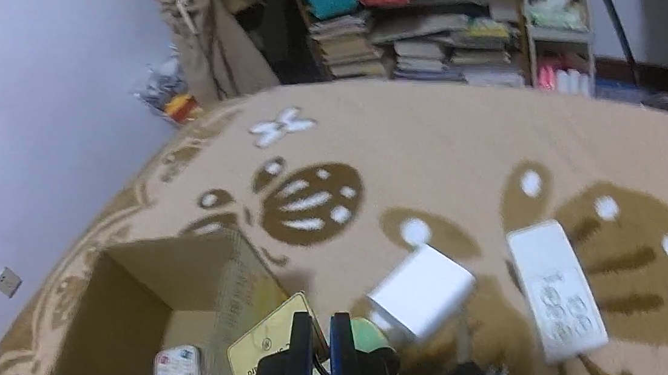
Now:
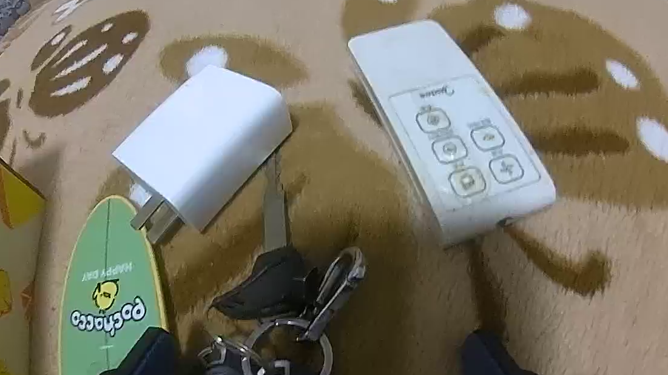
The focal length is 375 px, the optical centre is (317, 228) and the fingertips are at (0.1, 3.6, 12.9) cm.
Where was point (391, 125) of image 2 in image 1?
[527, 294]
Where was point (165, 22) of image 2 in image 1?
[373, 184]
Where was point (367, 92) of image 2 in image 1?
[515, 271]
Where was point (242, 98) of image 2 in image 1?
[452, 276]
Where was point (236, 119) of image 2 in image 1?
[449, 289]
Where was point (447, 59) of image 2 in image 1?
[562, 255]
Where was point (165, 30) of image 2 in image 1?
[377, 193]
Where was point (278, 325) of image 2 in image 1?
out of view
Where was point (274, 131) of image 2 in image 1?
[466, 295]
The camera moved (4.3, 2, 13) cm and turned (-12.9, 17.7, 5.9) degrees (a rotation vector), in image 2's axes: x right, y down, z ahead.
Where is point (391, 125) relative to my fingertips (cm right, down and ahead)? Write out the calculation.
Same point in image 1: (527, 294)
Lens distortion: too large to triangulate
Depth by eye: about 13.6 cm
Right of the camera: about 2.8 cm
Down from the camera: about -3.9 cm
From the fingertips = (right, down, depth) - fingertips = (2.8, -3.9, 13.6) - (0.1, 3.6, 12.9) = (2.7, -7.5, 0.7) cm
Is that point where the fingertips would close? no
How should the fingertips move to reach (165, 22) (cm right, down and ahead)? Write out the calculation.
Same point in image 1: (373, 184)
Lens distortion: too large to triangulate
Depth by eye: about 21.7 cm
Right of the camera: about -10.6 cm
Down from the camera: about -14.3 cm
From the fingertips = (right, down, depth) - fingertips = (-10.6, -14.3, 21.7) - (0.1, 3.6, 12.9) = (-10.7, -17.9, 8.8) cm
Is that point where the fingertips would close? no
